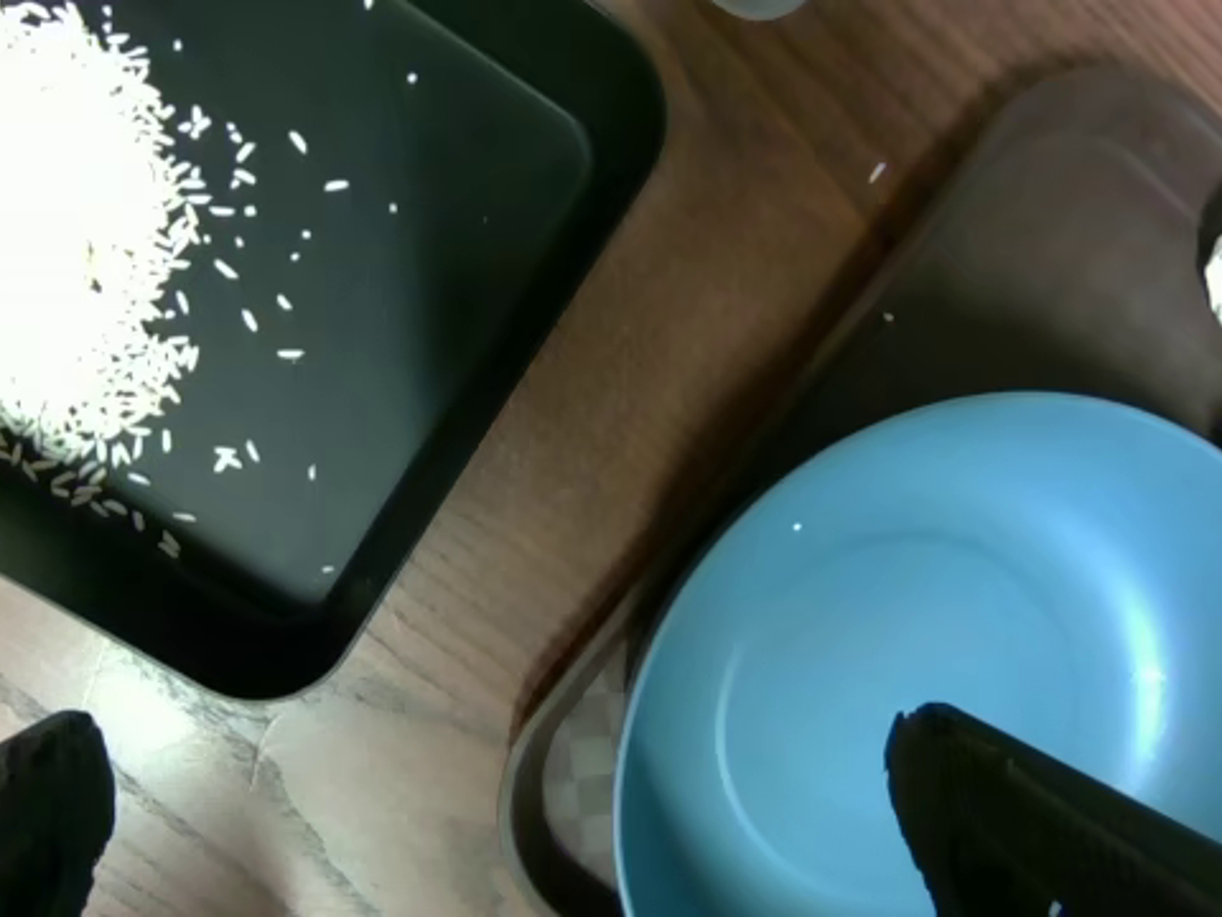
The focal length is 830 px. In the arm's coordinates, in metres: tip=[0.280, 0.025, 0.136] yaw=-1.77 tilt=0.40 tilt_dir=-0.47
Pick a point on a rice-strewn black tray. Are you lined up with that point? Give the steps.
Rice-strewn black tray: at (507, 141)
Going straight down, the gripper lands at: (435, 541)
Gap right in the image ≈ 0.019 m
Gap up in the image ≈ 0.113 m
Image right, in the arm's axes = (cos(yaw), sin(yaw)) = (cos(-1.77), sin(-1.77)) = (-0.198, -0.980)
Image up, in the arm's axes = (-sin(yaw), cos(yaw)) = (0.980, -0.198)
Move = gap right · image right + gap up · image up = 0.019 · (-0.198, -0.980) + 0.113 · (0.980, -0.198) = (0.107, -0.041) m
Target = tip + move = (0.280, 0.025) + (0.107, -0.041) = (0.387, -0.016) m
Distance to move = √(0.107² + (-0.041)²) = 0.115 m
Lined up (within 0.02 m)? 0.115 ≥ 0.02, so no
